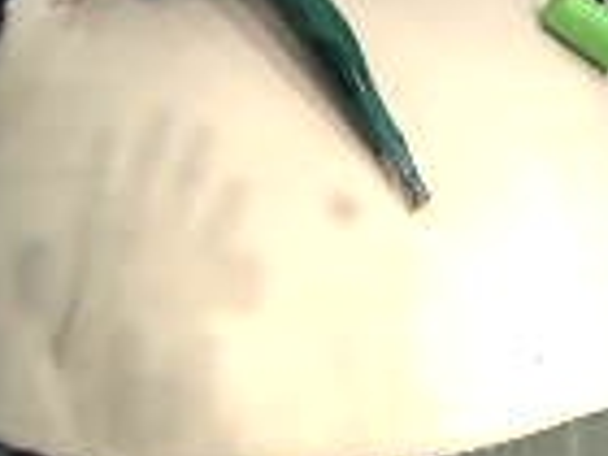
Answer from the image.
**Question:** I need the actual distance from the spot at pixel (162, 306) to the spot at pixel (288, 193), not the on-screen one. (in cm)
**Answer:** 9.0 centimeters

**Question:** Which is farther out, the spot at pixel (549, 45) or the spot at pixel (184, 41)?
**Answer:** the spot at pixel (549, 45)

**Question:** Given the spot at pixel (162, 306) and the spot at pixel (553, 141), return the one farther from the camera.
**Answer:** the spot at pixel (553, 141)

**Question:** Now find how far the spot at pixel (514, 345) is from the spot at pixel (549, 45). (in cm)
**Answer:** 31.1 centimeters

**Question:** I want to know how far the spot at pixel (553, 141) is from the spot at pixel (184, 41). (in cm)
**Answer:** 29.6 centimeters

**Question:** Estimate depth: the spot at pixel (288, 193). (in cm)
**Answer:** 19.8 centimeters

